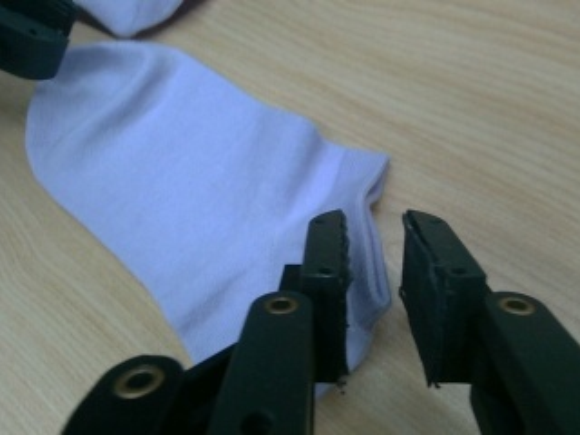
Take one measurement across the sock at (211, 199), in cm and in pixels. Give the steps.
Real size ≈ 8.6 cm
Edges: (159, 303), (260, 102)
Size in pixels = √((260 − 159)² + (303 − 102)²) = 225 px
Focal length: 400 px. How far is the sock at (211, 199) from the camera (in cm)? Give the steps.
Depth = focal length × real size ÷ size in pixels = 400 × 8.6 ÷ 225 = 15.3 cm
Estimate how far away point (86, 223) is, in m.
0.150
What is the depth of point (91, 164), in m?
0.160
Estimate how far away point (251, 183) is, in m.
0.147
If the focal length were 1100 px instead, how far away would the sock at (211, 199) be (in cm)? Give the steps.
Depth = focal length × real size ÷ size in pixels = 1100 × 8.6 ÷ 225 = 42.0 cm
